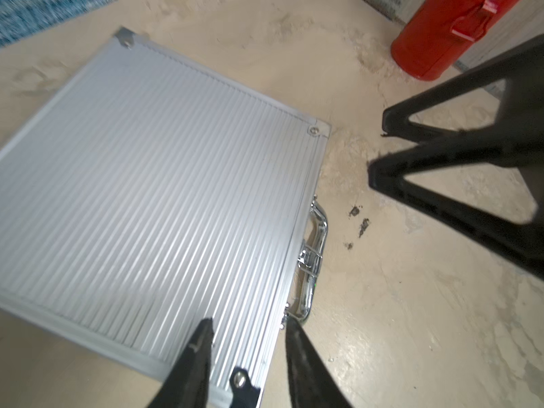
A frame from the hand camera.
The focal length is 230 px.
Report the depth value at point 266,33. Give it in cm.
30 cm
Find the real distance, not the image one, between point 300,72 and point 259,344. Give it in cm.
29 cm
Is point 58,53 or is point 97,343 the farther one from the camera?
point 58,53
Are the camera and point 340,285 separated by more than 9 cm?
yep
Which sits in front relative to the camera, point 153,268 or point 300,72?
point 153,268
In this photo, does point 259,344 lie less than 30 cm from the point the shot was taken from?
yep
Can you estimate how far point 340,285 is from point 266,33? Give it in cm.
31 cm
